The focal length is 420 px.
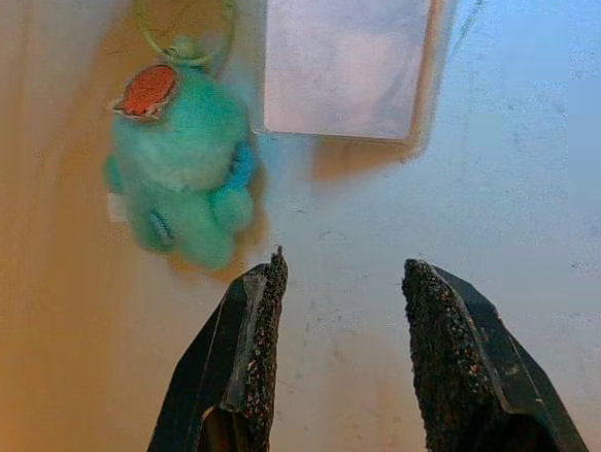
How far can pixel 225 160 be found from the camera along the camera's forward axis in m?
0.179

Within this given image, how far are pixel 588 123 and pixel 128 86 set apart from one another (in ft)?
0.545

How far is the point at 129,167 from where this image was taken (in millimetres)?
174

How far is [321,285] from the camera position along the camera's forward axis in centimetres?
18.9

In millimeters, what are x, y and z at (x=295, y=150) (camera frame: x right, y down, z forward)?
(-2, -32, 177)

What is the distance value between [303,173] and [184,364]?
117 millimetres

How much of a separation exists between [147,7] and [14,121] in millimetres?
144

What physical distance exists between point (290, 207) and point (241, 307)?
10.5 cm

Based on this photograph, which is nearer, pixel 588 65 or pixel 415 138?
pixel 588 65

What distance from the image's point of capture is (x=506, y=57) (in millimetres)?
126

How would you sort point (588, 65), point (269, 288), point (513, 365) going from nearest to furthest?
point (513, 365) < point (269, 288) < point (588, 65)

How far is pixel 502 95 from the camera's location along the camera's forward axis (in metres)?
0.130

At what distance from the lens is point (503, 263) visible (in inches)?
5.64

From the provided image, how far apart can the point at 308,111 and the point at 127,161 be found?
8.2 cm

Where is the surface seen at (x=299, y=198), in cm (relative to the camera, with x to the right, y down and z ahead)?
(0.0, -1.2, 18.4)

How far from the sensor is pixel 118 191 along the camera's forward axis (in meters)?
0.210

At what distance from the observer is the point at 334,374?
0.196m

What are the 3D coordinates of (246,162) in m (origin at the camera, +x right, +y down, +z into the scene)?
(-0.024, -0.028, 0.184)

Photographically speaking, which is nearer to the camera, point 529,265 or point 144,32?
point 529,265

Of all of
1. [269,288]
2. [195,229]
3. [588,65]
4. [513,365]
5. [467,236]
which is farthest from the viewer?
[195,229]

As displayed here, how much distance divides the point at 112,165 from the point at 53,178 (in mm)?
91

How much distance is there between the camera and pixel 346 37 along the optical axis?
13.5cm

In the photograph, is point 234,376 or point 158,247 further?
point 158,247
